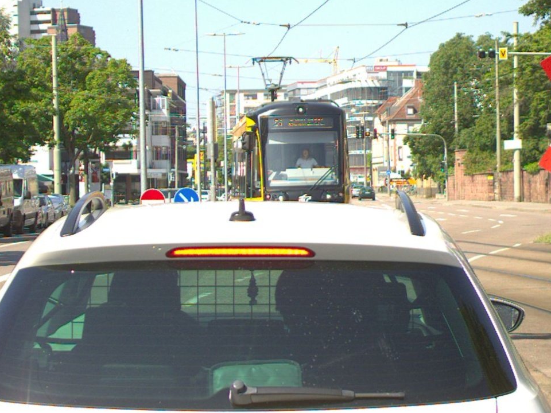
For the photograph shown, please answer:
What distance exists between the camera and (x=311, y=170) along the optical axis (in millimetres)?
48470

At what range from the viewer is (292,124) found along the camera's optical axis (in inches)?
1885

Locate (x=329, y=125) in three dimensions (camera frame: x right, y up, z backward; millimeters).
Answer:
(1319, 1970, -47923)

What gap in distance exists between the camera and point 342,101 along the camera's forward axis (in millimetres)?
48548

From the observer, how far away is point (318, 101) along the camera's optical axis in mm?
49721

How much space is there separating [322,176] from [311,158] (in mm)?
948

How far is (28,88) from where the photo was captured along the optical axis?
7448 cm

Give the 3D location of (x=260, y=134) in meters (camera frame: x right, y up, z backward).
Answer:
(-0.36, 1.77, -48.78)

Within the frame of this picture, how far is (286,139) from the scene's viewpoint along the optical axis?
1914 inches

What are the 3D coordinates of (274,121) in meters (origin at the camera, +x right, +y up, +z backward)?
(-0.03, 2.10, -48.59)

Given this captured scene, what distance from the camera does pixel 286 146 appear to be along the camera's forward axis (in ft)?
165

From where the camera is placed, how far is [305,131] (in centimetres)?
4793

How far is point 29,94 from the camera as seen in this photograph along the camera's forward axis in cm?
7438
